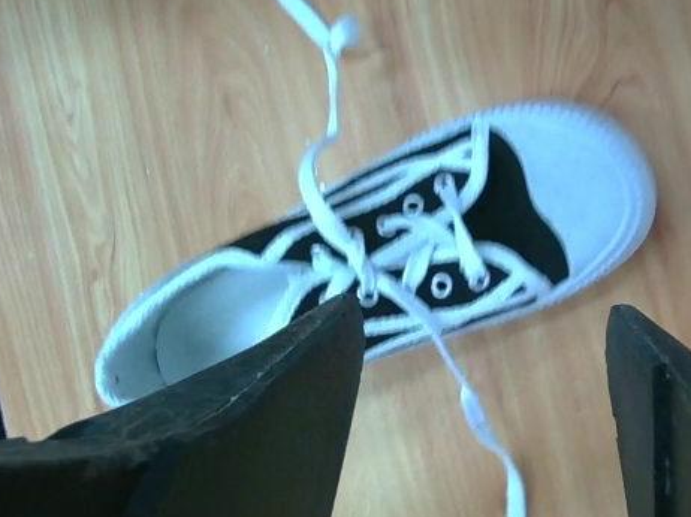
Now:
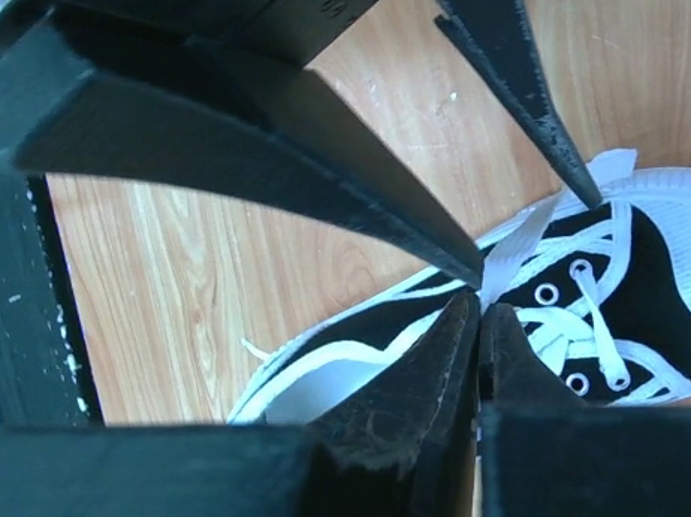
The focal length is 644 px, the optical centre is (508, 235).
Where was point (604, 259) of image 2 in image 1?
[465, 172]
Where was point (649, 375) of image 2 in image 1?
[507, 274]
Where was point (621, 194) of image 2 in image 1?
[480, 118]
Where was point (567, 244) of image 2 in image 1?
[432, 160]
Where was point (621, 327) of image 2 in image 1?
[480, 231]
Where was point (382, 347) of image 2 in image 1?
[258, 251]
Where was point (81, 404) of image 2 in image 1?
out of view
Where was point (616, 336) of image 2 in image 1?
[477, 239]
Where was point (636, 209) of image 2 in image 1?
[492, 128]
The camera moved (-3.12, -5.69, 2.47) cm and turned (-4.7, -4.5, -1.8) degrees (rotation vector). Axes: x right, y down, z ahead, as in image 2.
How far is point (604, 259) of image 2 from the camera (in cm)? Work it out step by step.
In image 1: (465, 172)
Lens distortion: small
Without the rotation = (465, 172) rotated by (4.7, 4.5, 1.8) degrees = (518, 118)
Shift in y = 118 − 259 = -141 px
Pixels from centre = 118 − 235 = -117 px
Depth = (focal length × move down − pixels from centre × move ahead) ÷ shift = (644 × (-5.69) − (-117) × 2.47) ÷ (-141) = (-3664.36 − (-288.99)) ÷ (-141) = -3375.37 ÷ (-141) = 23.9 cm
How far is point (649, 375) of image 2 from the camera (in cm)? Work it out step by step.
In image 1: (507, 274)
Lens distortion: small
Without the rotation = (507, 274) rotated by (4.7, 4.5, 1.8) degrees = (557, 222)
Shift in y = 222 − 375 = -153 px
Pixels from centre = 222 − 235 = -13 px
Depth = (focal length × move down − pixels from centre × move ahead) ÷ shift = (644 × (-5.69) − (-13) × 2.47) ÷ (-153) = (-3664.36 − (-32.11)) ÷ (-153) = -3632.25 ÷ (-153) = 23.7 cm
